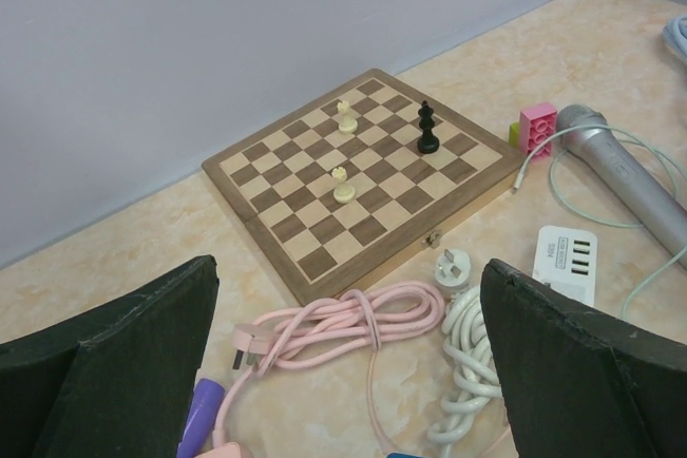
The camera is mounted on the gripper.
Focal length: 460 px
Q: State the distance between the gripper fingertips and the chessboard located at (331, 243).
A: 12 inches.
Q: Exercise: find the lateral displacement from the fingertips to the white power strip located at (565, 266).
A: 7 inches right.
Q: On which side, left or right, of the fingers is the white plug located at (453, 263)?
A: Right.
